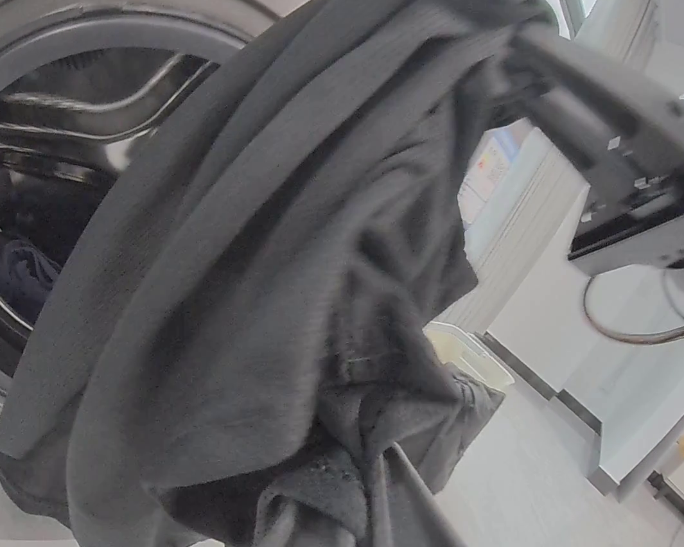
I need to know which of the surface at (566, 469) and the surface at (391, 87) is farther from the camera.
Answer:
The surface at (566, 469).
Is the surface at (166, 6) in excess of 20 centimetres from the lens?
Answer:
No.
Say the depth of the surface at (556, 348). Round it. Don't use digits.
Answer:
Two hundred six centimetres.
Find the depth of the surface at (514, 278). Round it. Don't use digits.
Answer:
Two hundred fifteen centimetres.
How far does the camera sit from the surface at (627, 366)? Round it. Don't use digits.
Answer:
One hundred eighty-four centimetres.
